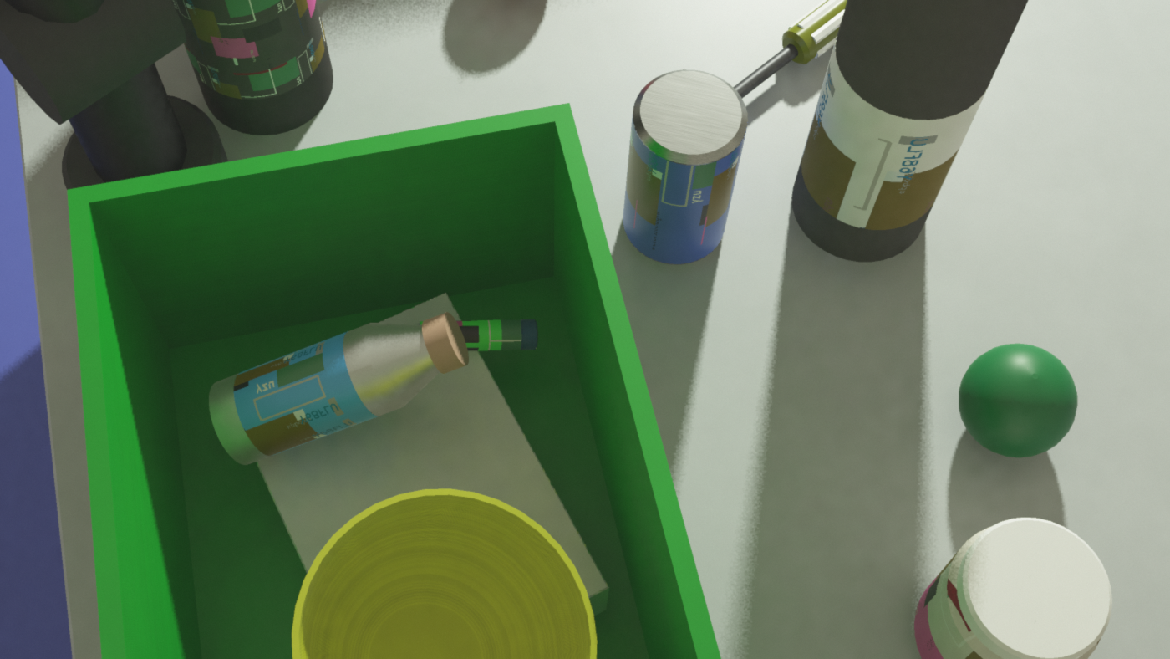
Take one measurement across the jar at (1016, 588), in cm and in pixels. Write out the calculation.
True size: about 9.4 cm
Edges: (927, 588), (1111, 588)
Apparent size = 1111 - 927 = 184 px
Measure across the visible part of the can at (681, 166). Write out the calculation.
True size: about 6.4 cm
Edges: (628, 156), (736, 177)
Apparent size = sqrt((736 - 628)^2 + (177 - 156)^2) = 110 px
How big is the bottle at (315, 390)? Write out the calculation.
True size: about 13.9 cm
Edges: (214, 429), (463, 336)
Apparent size = sqrt((463 - 214)^2 + (429 - 336)^2) = 266 px
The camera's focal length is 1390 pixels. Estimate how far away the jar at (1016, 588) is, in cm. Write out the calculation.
Depth = focal length * true size / apparent size = 1390 * 9.4 / 184 = 71.0 cm
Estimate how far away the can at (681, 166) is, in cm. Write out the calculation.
Depth = focal length * true size / apparent size = 1390 * 6.4 / 110 = 80.9 cm
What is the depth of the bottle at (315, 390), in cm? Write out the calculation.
Depth = focal length * true size / apparent size = 1390 * 13.9 / 266 = 72.6 cm
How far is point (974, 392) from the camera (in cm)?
79.7
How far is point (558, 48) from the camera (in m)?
0.963
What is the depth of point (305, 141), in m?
0.923
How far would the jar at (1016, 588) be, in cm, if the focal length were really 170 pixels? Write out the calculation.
Depth = focal length * true size / apparent size = 170 * 9.4 / 184 = 8.7 cm
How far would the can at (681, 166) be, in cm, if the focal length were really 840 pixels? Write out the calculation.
Depth = focal length * true size / apparent size = 840 * 6.4 / 110 = 48.9 cm
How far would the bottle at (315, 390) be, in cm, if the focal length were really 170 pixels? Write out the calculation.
Depth = focal length * true size / apparent size = 170 * 13.9 / 266 = 8.9 cm
